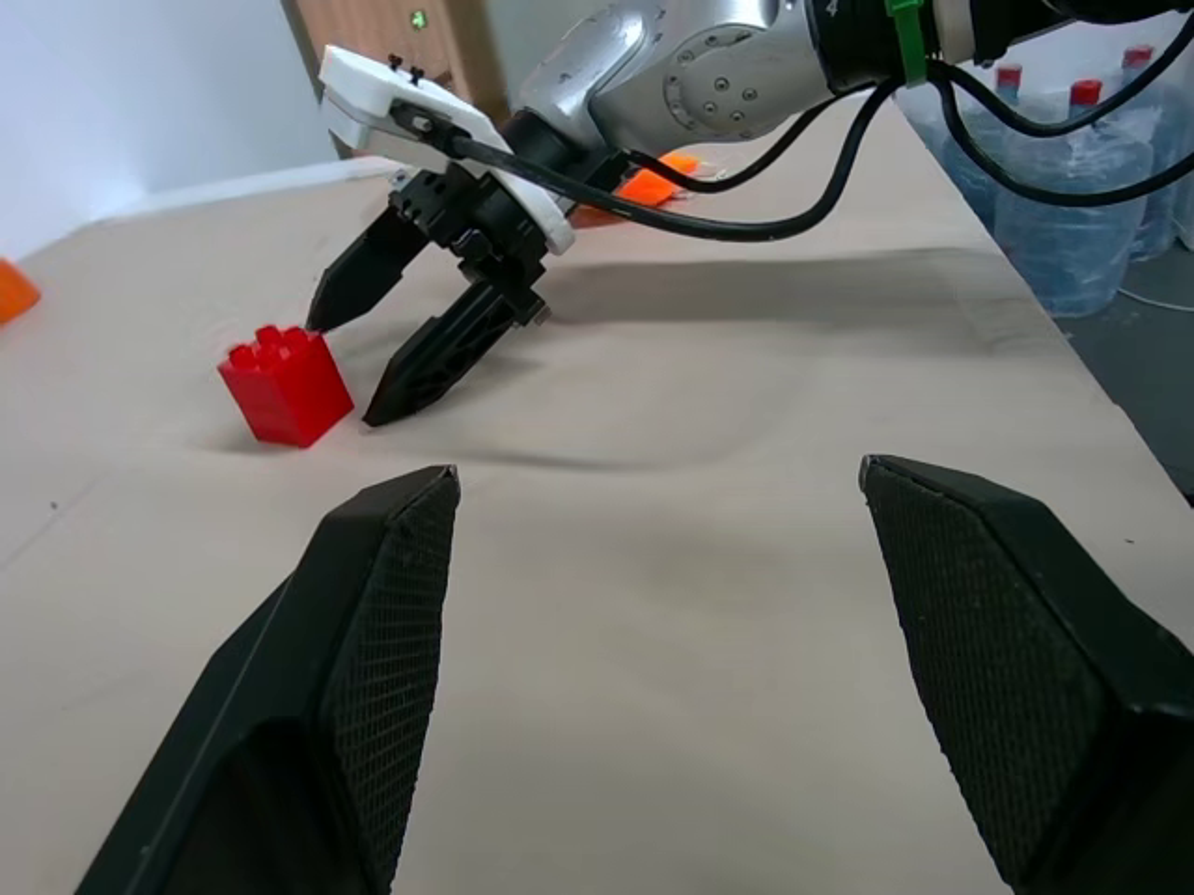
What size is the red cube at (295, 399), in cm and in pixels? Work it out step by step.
Real size ≈ 4.9 cm
Endpoints: (258, 331), (317, 438)
Size in the image = √((317 - 258)² + (438 - 331)²) = 122 px
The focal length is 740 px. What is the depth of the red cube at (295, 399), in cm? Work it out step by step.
Depth = focal length × real size / size in the image = 740 × 4.9 / 122 = 29.7 cm
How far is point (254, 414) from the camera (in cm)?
30.1
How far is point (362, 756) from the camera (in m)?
0.065
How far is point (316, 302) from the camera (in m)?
0.331
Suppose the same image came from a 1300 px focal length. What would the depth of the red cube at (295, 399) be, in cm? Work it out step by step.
Depth = focal length × real size / size in the image = 1300 × 4.9 / 122 = 52.2 cm
